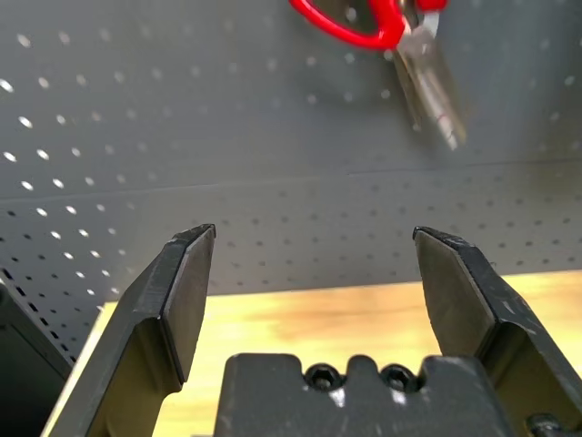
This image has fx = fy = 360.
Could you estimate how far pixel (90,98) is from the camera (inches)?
9.1
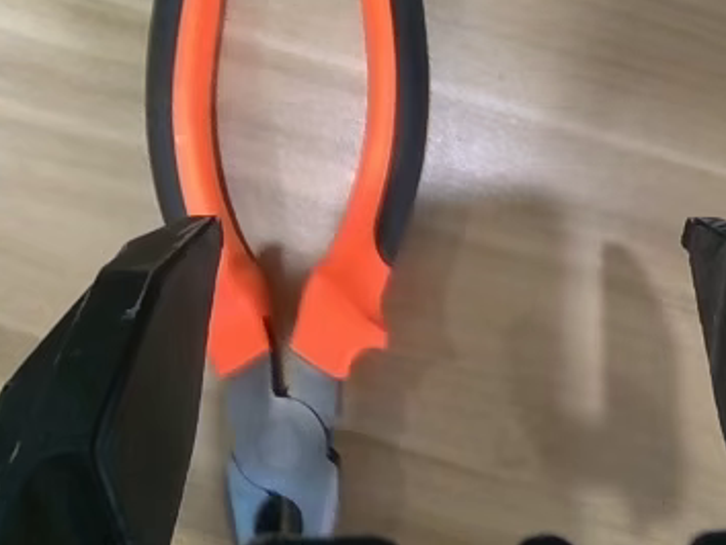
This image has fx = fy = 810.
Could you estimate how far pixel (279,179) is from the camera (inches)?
7.2
